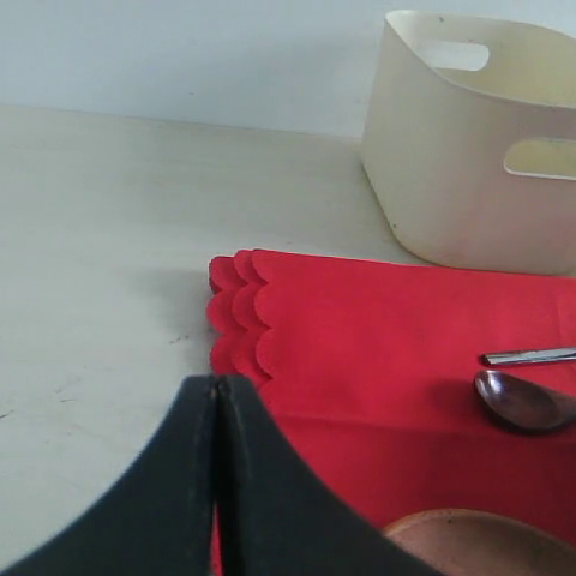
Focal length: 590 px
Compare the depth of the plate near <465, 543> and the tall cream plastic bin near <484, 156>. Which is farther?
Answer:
The tall cream plastic bin.
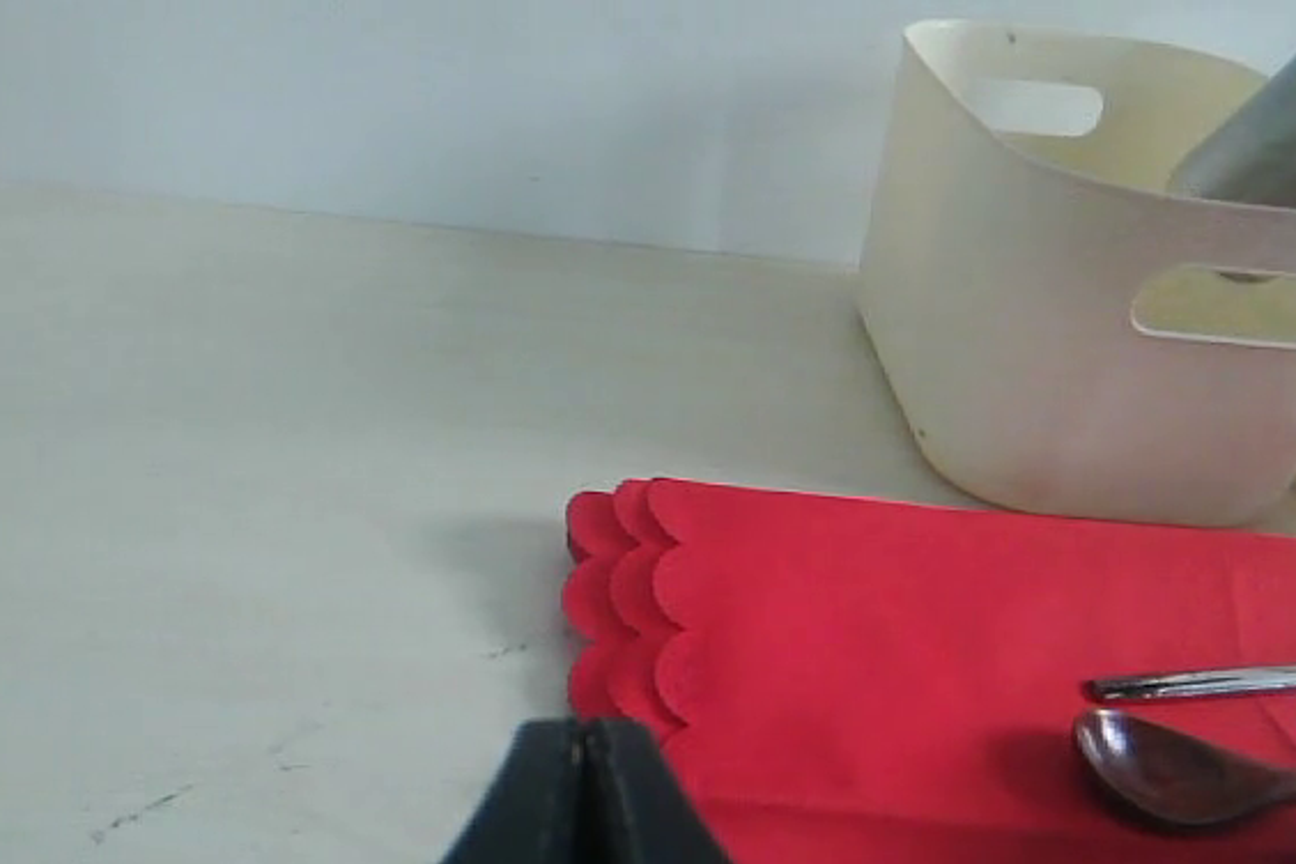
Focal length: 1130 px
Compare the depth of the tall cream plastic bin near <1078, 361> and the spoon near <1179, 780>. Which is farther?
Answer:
The tall cream plastic bin.
